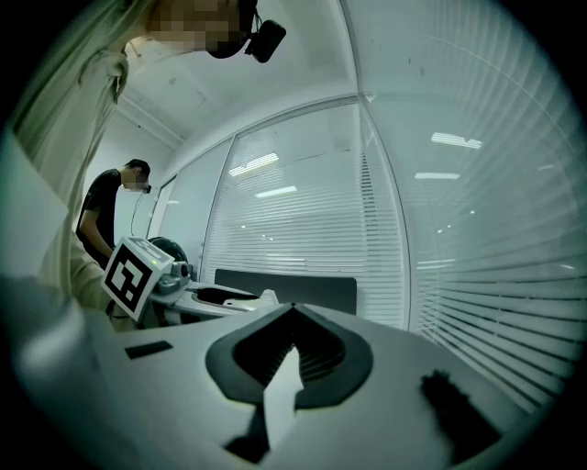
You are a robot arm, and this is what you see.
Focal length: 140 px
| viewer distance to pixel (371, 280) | 48.1 cm |
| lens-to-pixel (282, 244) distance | 64.6 cm |
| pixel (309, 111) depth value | 76.1 cm |
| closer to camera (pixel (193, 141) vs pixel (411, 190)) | pixel (411, 190) |
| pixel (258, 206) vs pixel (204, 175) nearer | pixel (258, 206) |
